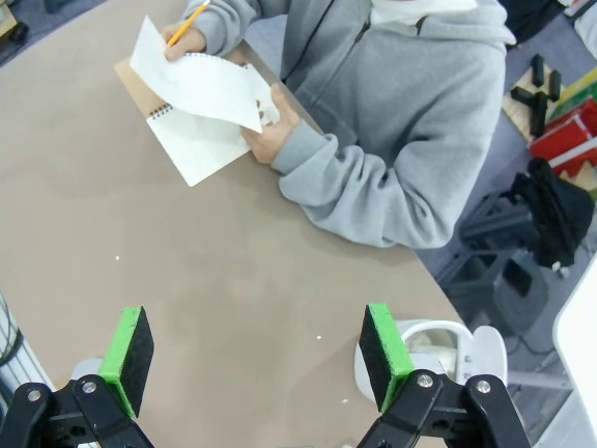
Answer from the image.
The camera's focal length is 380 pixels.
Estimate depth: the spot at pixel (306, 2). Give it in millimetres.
about 589mm
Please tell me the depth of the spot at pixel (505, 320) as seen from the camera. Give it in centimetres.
about 117cm
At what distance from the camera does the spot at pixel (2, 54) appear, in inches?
about 55in
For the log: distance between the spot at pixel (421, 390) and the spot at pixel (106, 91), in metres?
about 0.66m
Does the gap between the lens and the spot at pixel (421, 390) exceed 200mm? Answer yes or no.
no
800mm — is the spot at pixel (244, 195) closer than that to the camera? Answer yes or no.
yes
